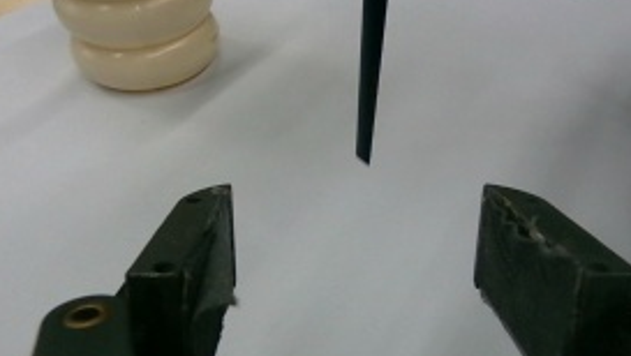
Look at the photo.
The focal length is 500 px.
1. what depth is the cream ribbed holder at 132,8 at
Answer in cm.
It's roughly 30.1 centimeters from the lens.
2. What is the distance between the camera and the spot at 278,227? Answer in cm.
I'd say 26.1 centimeters.
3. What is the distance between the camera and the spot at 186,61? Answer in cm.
The camera is 33.8 centimeters from the spot at 186,61.
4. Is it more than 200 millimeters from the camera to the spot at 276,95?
yep
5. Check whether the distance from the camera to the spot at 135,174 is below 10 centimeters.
nope
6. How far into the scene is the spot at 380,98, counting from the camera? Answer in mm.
Roughly 338 millimeters.
